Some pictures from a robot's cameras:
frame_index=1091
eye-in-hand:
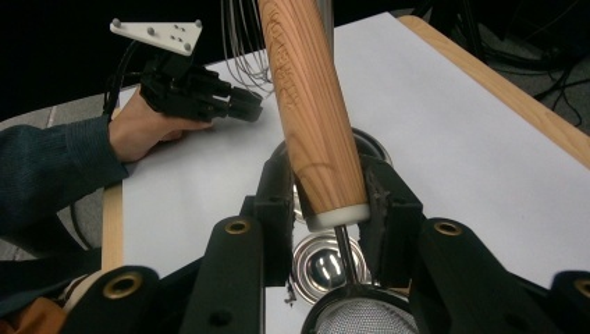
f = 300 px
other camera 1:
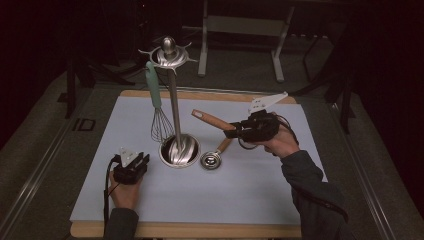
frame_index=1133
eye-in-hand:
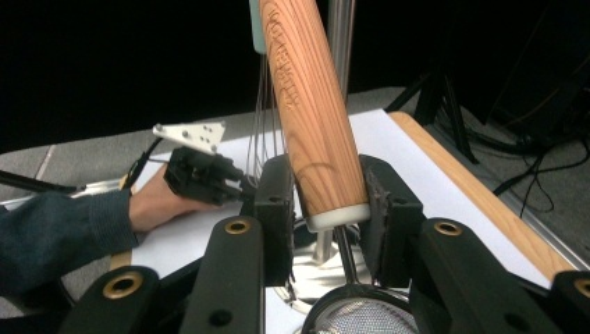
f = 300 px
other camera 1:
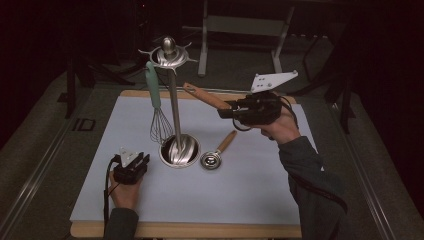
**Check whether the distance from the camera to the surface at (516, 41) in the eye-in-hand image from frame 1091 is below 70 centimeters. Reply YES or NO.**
NO

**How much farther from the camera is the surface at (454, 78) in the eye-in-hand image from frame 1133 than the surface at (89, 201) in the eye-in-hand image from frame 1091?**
21.8 centimeters

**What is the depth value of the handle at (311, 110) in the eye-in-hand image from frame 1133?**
9.9 centimeters

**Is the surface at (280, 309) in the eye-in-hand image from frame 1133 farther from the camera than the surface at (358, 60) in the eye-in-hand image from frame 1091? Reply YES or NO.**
NO

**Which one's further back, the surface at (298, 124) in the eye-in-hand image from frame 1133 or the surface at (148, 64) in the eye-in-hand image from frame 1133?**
The surface at (148, 64) in the eye-in-hand image from frame 1133

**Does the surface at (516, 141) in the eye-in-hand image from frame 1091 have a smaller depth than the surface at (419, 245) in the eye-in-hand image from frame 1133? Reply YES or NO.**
NO

